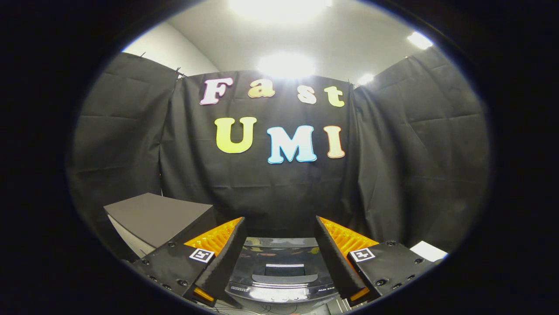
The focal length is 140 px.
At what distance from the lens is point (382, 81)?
797mm

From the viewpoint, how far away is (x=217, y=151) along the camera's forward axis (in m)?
1.014

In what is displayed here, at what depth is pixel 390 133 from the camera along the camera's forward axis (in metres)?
0.819

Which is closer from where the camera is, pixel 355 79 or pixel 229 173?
pixel 229 173

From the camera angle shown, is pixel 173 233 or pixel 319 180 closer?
pixel 173 233

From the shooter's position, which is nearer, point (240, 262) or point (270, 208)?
point (240, 262)

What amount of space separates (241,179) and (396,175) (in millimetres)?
1117

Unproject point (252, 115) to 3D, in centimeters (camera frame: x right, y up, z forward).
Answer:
(-25.0, 44.4, 107.1)

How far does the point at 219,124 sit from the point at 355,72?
2929mm

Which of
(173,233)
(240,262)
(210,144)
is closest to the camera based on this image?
(173,233)

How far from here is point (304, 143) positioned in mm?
1071

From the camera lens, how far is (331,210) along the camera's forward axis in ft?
3.539

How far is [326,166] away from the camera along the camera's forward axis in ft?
3.569

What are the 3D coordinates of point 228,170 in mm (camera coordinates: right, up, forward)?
(-413, -62, 1016)

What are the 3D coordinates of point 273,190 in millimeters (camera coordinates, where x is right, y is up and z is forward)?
(-71, -226, 1027)

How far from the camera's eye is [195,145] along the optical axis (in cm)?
96.0

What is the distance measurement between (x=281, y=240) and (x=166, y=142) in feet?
3.681

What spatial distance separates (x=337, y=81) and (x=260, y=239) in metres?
1.688

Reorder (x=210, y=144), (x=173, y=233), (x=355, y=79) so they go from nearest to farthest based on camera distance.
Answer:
(x=173, y=233) → (x=210, y=144) → (x=355, y=79)

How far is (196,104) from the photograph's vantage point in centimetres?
95.7

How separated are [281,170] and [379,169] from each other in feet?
2.425

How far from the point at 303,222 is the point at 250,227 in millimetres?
425

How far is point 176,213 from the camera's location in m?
0.320
